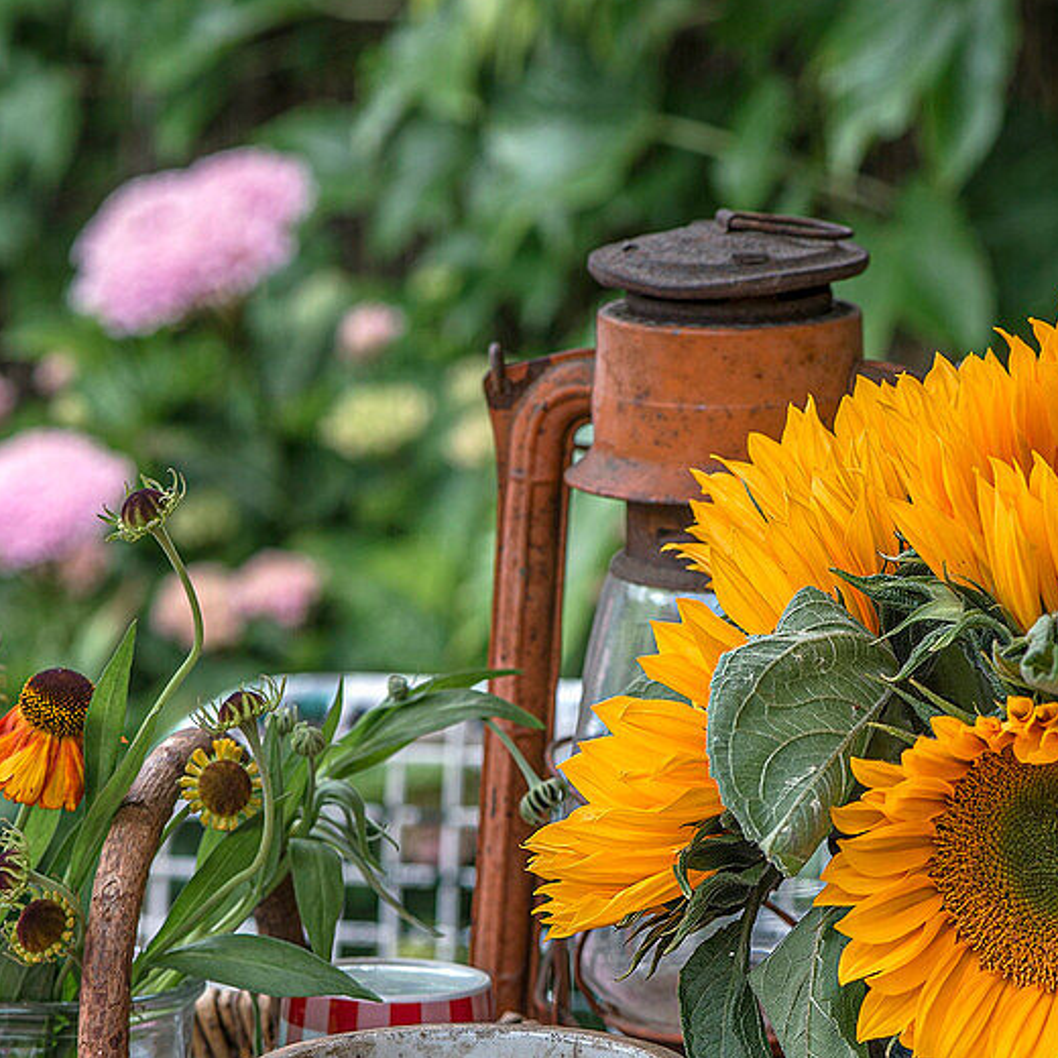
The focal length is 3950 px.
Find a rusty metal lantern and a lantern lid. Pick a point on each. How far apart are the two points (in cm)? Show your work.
Rusty metal lantern: pixel (641, 452), depth ~ 116.3 cm
Lantern lid: pixel (729, 265), depth ~ 115.7 cm
Gap across the image ~ 6.0 cm
Depth gap = 116.3 - 115.7 = 0.6 cm
Total distance = sqrt(gap across the image**2 + depth gap**2) = sqrt(6.0**2 + 0.6**2) = 6.0 cm
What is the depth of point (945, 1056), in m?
0.954
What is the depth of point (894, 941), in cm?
95.8
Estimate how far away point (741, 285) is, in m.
1.146
